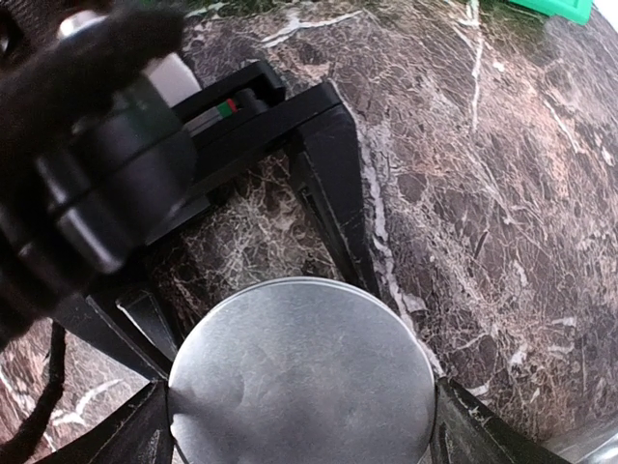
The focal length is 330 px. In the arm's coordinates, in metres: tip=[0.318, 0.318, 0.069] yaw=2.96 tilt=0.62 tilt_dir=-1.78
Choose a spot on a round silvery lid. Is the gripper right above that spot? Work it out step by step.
Round silvery lid: at (301, 371)
Going straight down, the gripper lands at: (301, 400)
Gap right in the image ≈ 0.000 m
Gap up in the image ≈ 0.011 m
Image right, in the arm's axes = (cos(yaw), sin(yaw)) = (cos(2.96), sin(2.96)) = (-0.984, 0.181)
Image up, in the arm's axes = (-sin(yaw), cos(yaw)) = (-0.181, -0.984)
Move = gap right · image right + gap up · image up = 0.000 · (-0.984, 0.181) + 0.011 · (-0.181, -0.984) = (-0.002, -0.011) m
Target = tip + move = (0.318, 0.318) + (-0.002, -0.011) = (0.316, 0.307) m
Length of the move = √((-0.002)² + (-0.011)²) = 0.011 m
Lined up (within 0.02 m)? 0.011 < 0.02, so yes
